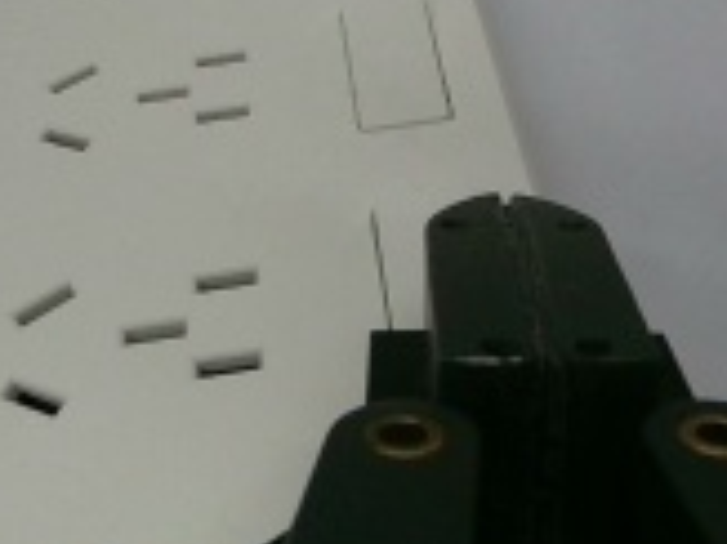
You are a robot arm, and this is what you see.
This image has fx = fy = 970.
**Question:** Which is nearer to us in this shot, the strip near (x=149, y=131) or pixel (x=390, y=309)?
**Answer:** pixel (x=390, y=309)

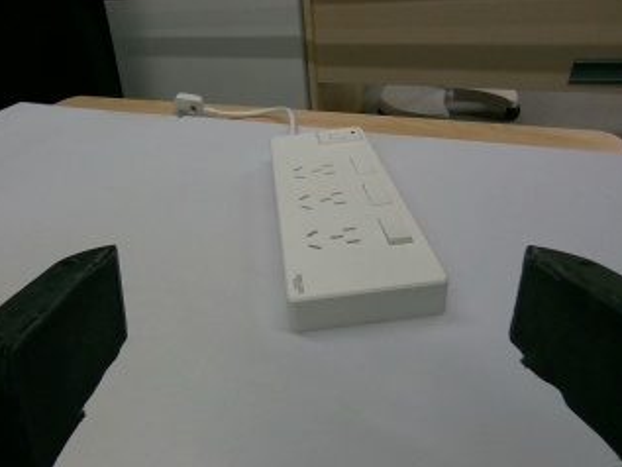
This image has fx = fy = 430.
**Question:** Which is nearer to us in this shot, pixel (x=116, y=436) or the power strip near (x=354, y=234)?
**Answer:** pixel (x=116, y=436)

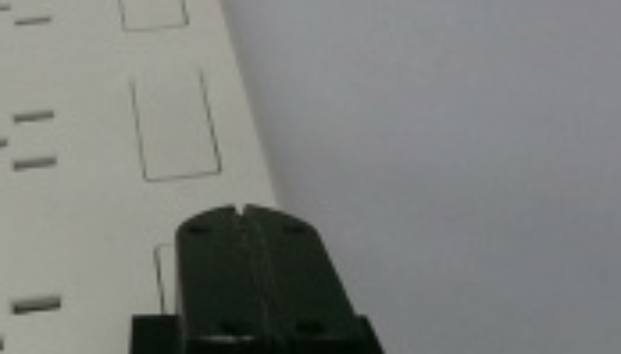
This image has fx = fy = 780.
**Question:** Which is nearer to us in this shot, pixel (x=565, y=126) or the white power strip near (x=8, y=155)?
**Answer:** the white power strip near (x=8, y=155)

